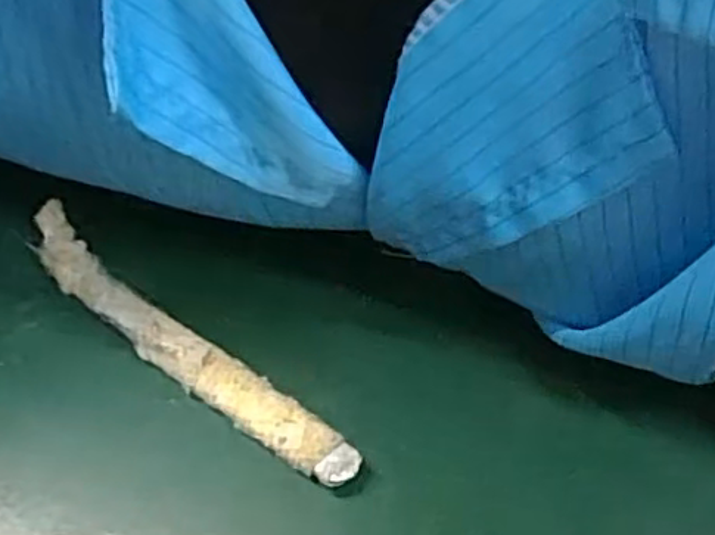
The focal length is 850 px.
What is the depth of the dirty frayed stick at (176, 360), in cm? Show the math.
Endpoints: (34, 219), (350, 481)
Real span ≈ 10.9 cm
Span in the image = √((350 - 34)² + (481 - 219)²) = 410 px
Distance from the camera = focal length × real span / span in the image = 850 × 10.9 / 410 = 22.6 cm
